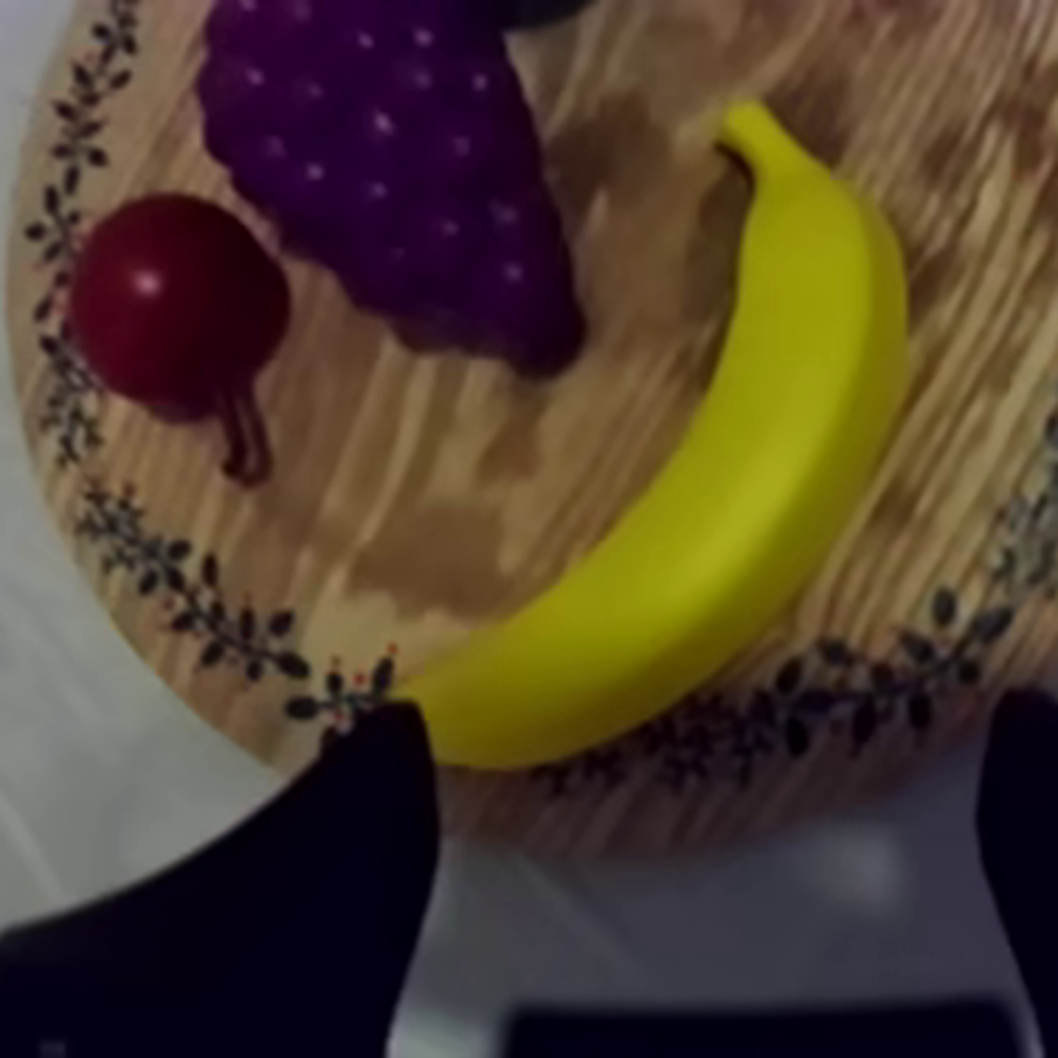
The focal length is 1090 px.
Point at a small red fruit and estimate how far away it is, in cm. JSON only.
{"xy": [173, 294], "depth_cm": 22.1}
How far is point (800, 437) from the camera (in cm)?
20.3
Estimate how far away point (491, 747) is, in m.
0.22
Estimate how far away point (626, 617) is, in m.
0.20
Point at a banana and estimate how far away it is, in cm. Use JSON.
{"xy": [707, 507], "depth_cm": 20.4}
